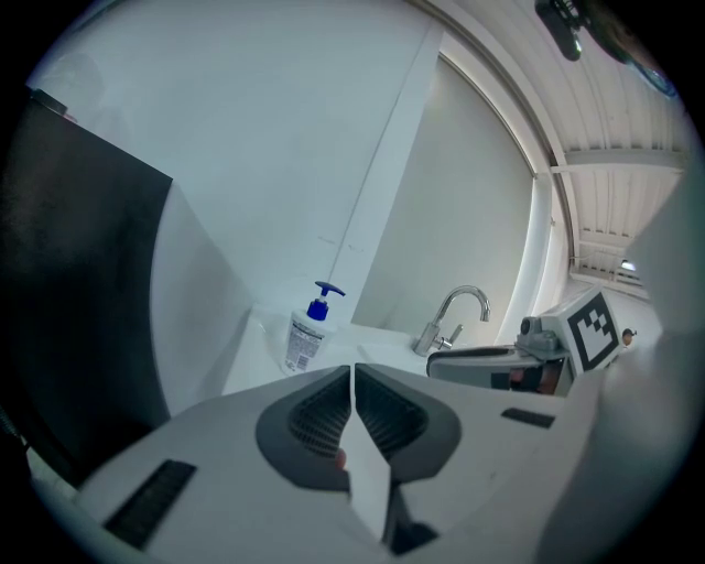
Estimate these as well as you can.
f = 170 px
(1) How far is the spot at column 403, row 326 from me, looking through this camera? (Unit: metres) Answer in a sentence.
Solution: Seen from the camera, the spot at column 403, row 326 lies at a depth of 0.686 metres.
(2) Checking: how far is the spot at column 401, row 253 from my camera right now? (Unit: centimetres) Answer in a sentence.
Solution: Seen from the camera, the spot at column 401, row 253 lies at a depth of 59.7 centimetres.
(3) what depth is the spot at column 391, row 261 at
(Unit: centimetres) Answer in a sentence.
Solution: Along the camera's viewing axis, the spot at column 391, row 261 is 59.0 centimetres out.
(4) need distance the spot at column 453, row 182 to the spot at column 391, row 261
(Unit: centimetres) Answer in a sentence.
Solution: The vector from the spot at column 453, row 182 to the spot at column 391, row 261 has a length of 48.8 centimetres.
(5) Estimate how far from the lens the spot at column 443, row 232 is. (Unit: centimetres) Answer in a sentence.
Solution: From where the picture was taken, the spot at column 443, row 232 is about 64.9 centimetres away.
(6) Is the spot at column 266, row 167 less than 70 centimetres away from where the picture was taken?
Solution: Yep
